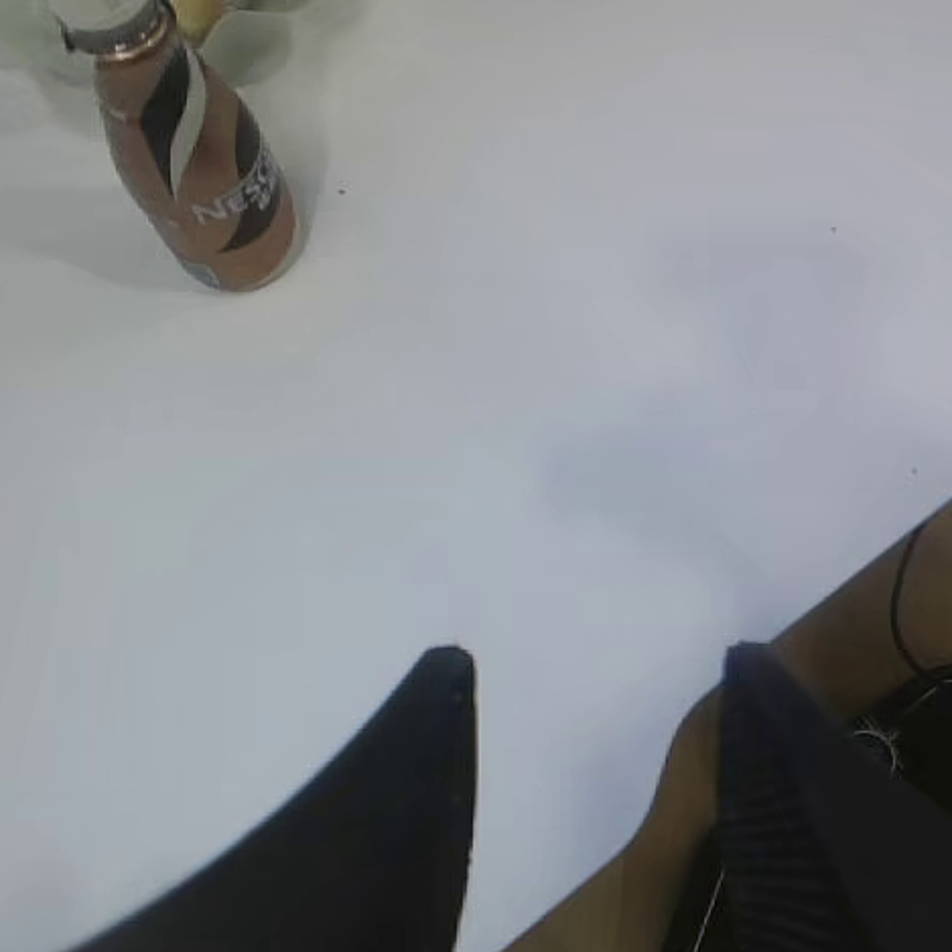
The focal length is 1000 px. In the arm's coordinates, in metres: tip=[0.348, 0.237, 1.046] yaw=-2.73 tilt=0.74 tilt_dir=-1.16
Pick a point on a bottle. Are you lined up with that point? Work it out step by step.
Bottle: at (197, 167)
Spot straight below the gripper: (587, 804)
Gap right in the image ~ -0.151 m
Gap up in the image ~ 0.225 m
Image right, in the arm's axes = (cos(yaw), sin(yaw)) = (cos(-2.73), sin(-2.73)) = (-0.916, -0.400)
Image up, in the arm's axes = (-sin(yaw), cos(yaw)) = (0.400, -0.916)
Move = gap right * image right + gap up * image up = -0.151 * (-0.916, -0.400) + 0.225 * (0.400, -0.916) = (0.228, -0.146) m
Target = tip + move = (0.348, 0.237) + (0.228, -0.146) = (0.576, 0.091) m
Distance to move = sqrt(0.228**2 + (-0.146)**2) = 0.271 m
Lined up (within 0.02 m)? 0.271 >= 0.02, so no
